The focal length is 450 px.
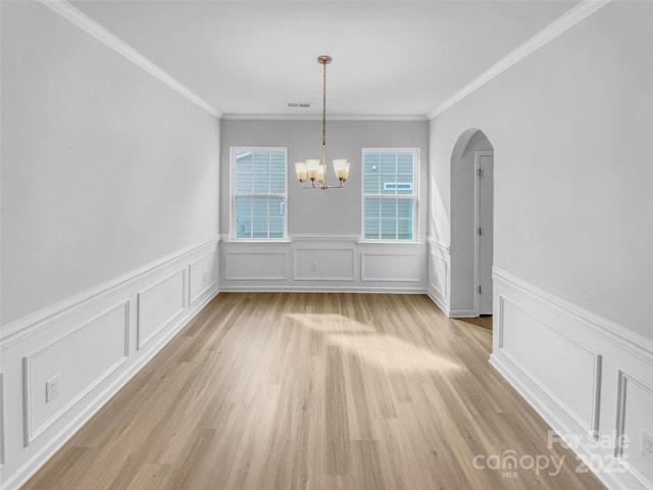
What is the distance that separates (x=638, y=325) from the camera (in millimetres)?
2174

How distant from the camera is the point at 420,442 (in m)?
2.70

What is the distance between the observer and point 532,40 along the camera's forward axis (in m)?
3.25

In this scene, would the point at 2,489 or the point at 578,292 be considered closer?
the point at 2,489

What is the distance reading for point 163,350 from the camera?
4297mm

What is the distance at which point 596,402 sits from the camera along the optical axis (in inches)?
98.0

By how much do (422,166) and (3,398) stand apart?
574cm

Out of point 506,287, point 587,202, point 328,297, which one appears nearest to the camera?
point 587,202

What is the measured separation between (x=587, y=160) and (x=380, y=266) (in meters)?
4.39

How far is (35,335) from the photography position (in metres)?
2.41

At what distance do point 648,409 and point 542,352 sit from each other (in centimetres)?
105

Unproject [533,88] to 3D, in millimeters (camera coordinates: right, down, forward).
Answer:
(1508, -1143, 3273)

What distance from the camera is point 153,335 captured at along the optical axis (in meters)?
4.16

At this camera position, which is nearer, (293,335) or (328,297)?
(293,335)

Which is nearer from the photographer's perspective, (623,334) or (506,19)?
(623,334)

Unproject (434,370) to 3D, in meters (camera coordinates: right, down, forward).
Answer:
(0.93, 1.08, 3.87)

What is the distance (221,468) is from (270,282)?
4561 mm

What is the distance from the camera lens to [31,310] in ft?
7.80

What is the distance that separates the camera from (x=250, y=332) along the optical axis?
4.90m

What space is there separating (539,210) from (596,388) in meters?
1.27

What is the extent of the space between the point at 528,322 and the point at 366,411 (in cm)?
141

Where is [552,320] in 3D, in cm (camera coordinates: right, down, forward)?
(151, 50, 300)

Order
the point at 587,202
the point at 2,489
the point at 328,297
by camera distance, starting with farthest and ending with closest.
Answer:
the point at 328,297 > the point at 587,202 > the point at 2,489
